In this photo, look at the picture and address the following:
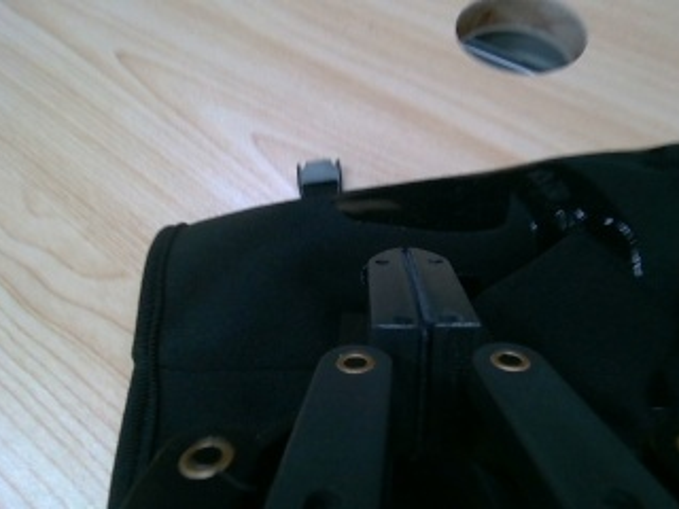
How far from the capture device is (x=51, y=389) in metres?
0.123

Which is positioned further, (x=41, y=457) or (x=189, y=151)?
(x=189, y=151)

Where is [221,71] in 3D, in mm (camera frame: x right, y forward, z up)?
(-45, 181, 71)

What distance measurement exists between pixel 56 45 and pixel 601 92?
21.9 cm

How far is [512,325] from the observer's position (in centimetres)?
9.7

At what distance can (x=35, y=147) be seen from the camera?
0.167 m

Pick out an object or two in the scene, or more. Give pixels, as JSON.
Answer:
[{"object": "black glove", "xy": [268, 287]}]

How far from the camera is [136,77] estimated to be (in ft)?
0.599

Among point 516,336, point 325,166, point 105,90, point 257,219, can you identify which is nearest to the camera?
point 516,336

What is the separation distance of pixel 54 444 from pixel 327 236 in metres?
0.084

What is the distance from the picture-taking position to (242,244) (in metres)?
0.112

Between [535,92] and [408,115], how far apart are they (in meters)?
0.048

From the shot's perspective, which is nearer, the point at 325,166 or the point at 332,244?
the point at 332,244

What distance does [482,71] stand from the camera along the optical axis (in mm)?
171

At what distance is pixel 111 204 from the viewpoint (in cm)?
15.1

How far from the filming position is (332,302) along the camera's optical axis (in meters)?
0.104

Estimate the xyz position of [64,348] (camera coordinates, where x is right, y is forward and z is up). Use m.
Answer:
(-0.074, 0.128, -0.025)

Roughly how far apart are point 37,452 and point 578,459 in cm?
12.2
